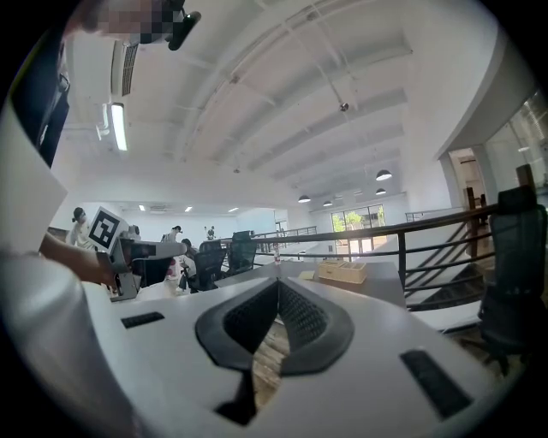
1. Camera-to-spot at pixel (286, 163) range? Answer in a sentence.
The spot at pixel (286, 163) appears at a camera distance of 16.7 ft.
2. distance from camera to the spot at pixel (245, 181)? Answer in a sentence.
The spot at pixel (245, 181) sits 16.6 ft from the camera.
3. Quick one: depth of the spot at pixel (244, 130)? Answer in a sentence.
Seen from the camera, the spot at pixel (244, 130) lies at a depth of 9.9 ft.
